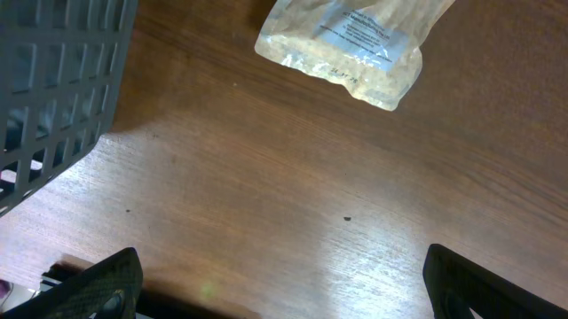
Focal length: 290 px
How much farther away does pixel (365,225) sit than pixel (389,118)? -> 44mm.
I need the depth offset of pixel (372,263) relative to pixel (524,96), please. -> 76mm.
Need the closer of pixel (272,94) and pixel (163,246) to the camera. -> Pixel (272,94).
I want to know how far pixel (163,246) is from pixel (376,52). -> 327mm.
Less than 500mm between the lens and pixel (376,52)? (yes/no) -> Yes.
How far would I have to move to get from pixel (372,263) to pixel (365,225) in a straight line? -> 57mm.
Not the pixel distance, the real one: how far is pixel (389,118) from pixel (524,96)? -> 133mm.
